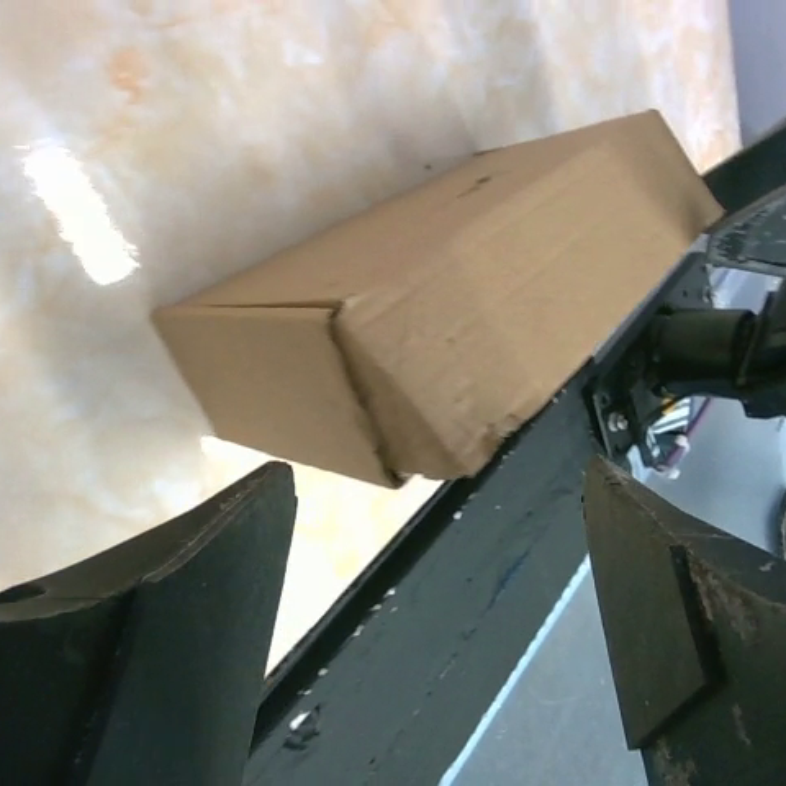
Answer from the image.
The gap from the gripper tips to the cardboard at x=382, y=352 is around 3.2 cm.
